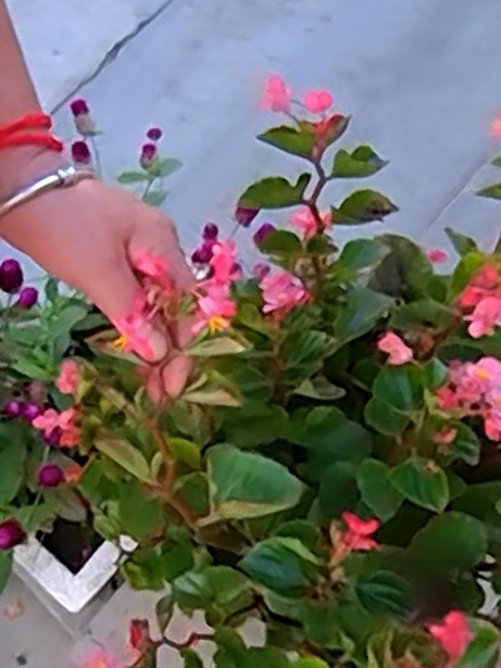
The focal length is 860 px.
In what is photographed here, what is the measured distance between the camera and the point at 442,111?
4.117 feet

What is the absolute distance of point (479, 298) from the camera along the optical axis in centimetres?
48.5

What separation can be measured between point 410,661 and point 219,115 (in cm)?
116.3

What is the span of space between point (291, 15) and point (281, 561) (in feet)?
4.057

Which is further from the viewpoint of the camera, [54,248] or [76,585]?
[76,585]

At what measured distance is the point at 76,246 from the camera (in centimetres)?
39.5

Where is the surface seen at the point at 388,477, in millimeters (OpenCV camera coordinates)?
(81, 85, 524)

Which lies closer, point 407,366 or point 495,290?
point 495,290

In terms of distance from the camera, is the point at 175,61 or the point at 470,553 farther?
the point at 175,61

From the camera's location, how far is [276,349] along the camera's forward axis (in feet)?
1.773

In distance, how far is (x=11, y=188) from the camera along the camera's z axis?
397 millimetres

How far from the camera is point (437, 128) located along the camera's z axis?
1253 mm

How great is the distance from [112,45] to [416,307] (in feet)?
3.684

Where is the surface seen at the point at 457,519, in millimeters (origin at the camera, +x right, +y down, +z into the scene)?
(128, 116, 558)

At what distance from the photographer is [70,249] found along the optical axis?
395 mm

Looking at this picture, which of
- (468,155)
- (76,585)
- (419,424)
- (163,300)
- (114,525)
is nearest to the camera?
(163,300)

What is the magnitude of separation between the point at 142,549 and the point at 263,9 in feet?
3.942

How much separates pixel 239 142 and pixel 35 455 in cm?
78.0

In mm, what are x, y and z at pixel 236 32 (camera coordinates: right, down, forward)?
(-25, -533, 1500)

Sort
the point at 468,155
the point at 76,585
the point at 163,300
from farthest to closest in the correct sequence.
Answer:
the point at 468,155 → the point at 76,585 → the point at 163,300

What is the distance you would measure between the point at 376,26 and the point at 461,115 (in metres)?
0.298

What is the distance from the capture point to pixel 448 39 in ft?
4.445

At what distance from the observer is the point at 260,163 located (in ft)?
4.501
